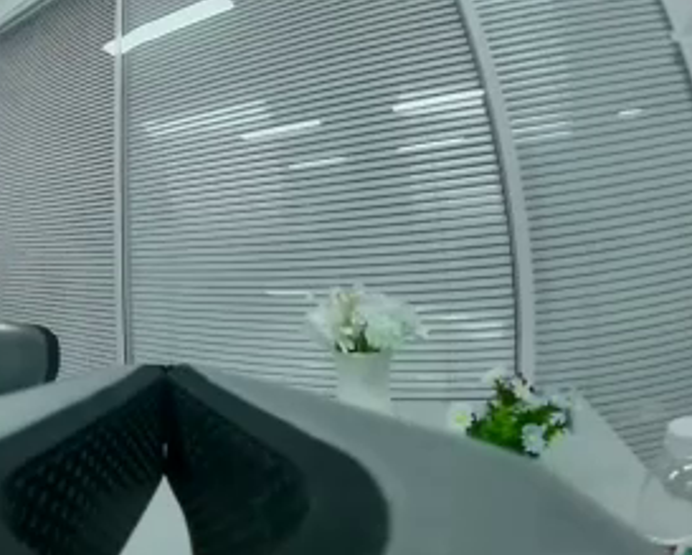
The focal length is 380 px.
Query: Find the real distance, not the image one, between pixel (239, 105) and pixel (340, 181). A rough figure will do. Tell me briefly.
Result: They're about 15 in apart.
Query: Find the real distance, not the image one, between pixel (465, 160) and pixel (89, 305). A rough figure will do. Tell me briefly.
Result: They're about 48 in apart.
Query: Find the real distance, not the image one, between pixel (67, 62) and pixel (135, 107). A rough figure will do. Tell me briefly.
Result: They're about 20 in apart.
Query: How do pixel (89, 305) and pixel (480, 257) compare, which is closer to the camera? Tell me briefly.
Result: Pixel (480, 257) is the nearer one.
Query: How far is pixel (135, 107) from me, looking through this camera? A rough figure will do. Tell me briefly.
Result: Depth: 42 in.
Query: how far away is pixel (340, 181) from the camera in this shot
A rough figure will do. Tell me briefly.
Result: Around 39 in.
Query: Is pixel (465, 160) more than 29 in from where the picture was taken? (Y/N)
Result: Y
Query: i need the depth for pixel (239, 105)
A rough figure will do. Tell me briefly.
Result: That's 40 in.
